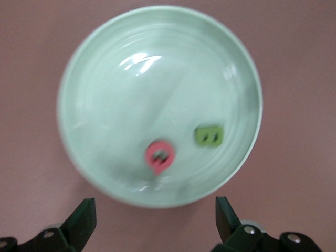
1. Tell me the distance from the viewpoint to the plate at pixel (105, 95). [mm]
It's roughly 206 mm from the lens.
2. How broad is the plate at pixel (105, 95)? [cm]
roughly 19.7 cm
